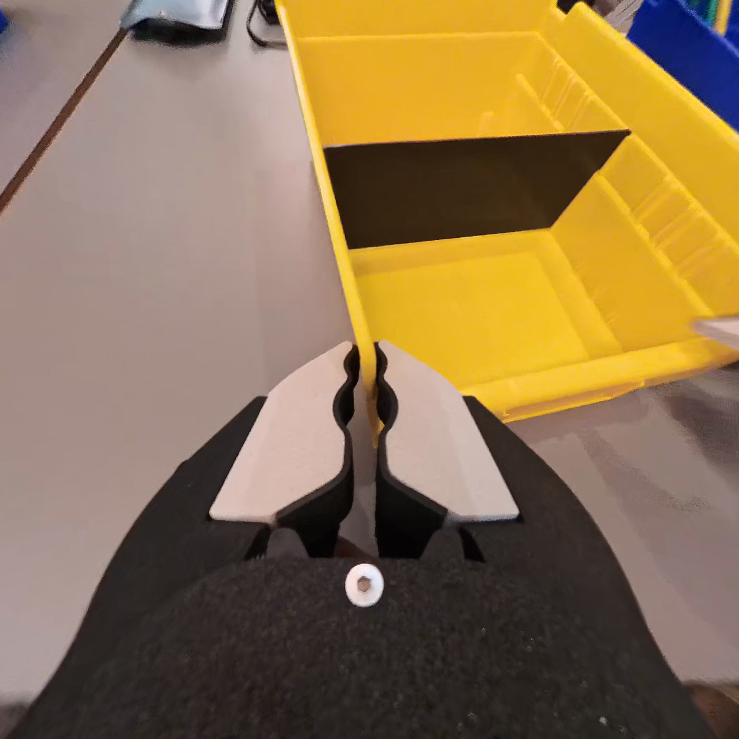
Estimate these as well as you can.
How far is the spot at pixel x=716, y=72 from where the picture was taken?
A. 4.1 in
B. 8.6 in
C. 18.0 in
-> B.
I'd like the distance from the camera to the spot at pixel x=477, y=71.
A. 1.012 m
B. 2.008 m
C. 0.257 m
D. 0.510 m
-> C.
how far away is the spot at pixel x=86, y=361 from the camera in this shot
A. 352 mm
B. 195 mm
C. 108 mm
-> B.
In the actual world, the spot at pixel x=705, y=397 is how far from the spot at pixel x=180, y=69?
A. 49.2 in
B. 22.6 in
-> B.
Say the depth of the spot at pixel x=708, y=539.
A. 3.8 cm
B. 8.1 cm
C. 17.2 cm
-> C.
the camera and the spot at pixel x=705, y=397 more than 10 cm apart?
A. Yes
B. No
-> A.
